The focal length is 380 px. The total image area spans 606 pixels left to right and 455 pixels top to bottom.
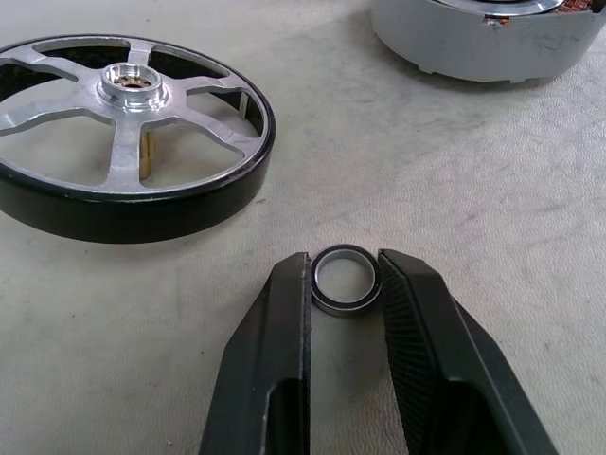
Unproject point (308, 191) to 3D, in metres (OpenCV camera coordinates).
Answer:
(0.001, -0.013, 0.125)

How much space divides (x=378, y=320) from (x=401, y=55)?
11.5 cm

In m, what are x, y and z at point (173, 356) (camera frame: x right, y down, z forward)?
(-0.033, 0.032, 0.094)

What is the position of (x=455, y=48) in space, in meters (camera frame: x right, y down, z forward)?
(0.057, -0.069, 0.140)

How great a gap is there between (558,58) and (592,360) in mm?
115

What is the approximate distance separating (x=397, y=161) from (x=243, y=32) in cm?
10.7

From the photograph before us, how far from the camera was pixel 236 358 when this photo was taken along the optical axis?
0.07 meters

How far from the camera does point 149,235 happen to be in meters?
0.09

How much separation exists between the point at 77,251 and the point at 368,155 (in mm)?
99

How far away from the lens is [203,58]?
0.12 meters

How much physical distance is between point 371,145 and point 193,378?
0.317 feet

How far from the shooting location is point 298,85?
15.7cm

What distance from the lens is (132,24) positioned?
18.6 cm

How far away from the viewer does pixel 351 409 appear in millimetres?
86

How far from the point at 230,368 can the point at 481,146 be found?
12.0cm

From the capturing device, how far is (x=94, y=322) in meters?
0.10

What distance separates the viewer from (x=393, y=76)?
0.16m

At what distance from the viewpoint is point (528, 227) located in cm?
11.7

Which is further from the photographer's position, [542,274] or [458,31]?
[458,31]

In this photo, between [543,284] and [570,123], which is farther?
[570,123]

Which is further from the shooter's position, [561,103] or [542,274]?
[561,103]
